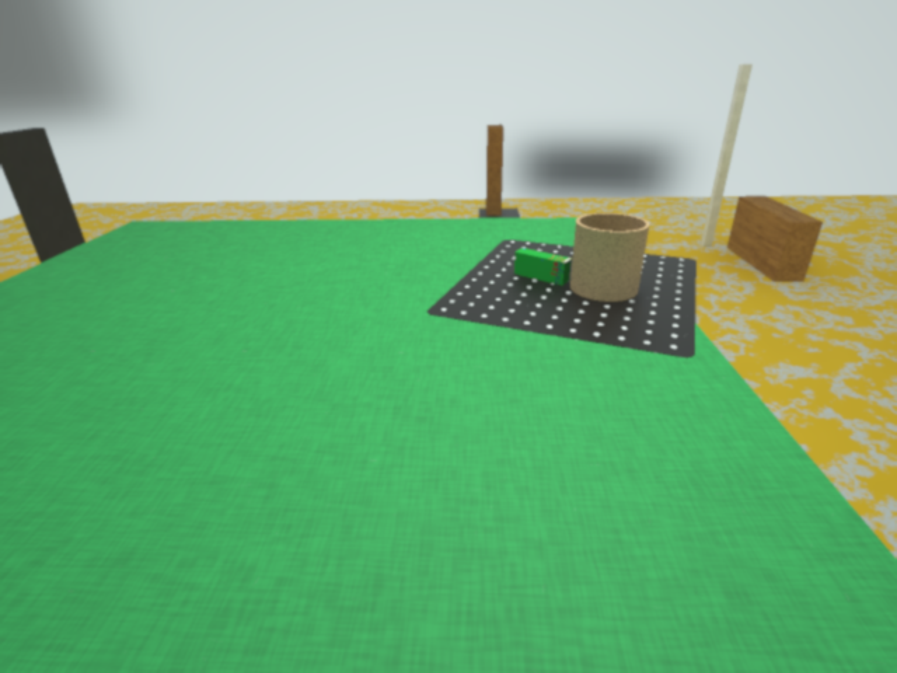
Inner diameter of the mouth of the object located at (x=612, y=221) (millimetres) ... 85
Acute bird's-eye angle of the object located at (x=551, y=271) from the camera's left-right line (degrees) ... 39
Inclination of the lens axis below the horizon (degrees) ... 28
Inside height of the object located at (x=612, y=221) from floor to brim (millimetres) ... 88
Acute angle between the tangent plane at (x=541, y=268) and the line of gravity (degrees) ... 0
